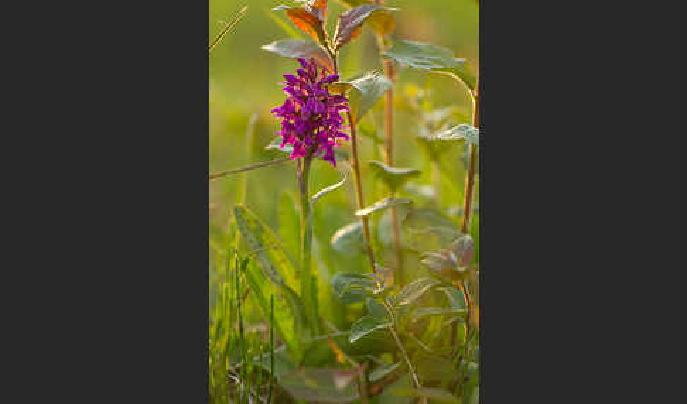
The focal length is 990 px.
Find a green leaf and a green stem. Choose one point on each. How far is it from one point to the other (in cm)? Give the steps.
Green leaf: at (282, 308), depth ~ 67.7 cm
Green stem: at (307, 242), depth ~ 64.4 cm
Offset in the image plane ~ 5.0 cm
Depth offset = 67.7 - 64.4 = 3.3 cm
Total distance = sqrt(offset in the image plane**2 + depth offset**2) = sqrt(5.0**2 + 3.3**2) = 6.0 cm
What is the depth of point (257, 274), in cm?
68.1
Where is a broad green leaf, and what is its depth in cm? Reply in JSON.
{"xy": [431, 60], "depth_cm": 63.3}
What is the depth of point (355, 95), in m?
0.63
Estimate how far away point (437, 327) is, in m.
0.68
